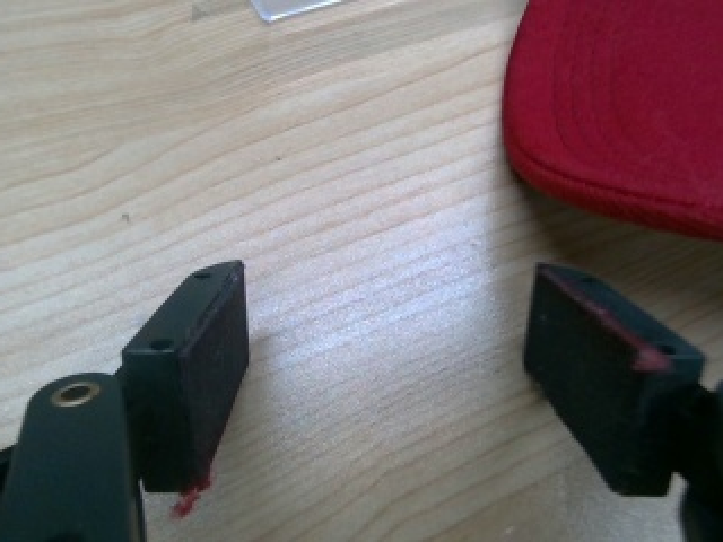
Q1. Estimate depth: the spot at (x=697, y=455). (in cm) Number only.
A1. 6.2

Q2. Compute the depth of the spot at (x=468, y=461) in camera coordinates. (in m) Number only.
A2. 0.096

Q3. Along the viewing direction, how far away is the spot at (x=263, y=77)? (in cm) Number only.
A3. 15.0

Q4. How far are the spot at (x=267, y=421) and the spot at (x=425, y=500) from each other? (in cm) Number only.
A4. 3.5

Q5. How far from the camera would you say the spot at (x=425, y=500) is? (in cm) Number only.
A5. 9.3

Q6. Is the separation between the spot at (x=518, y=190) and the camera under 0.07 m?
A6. nope

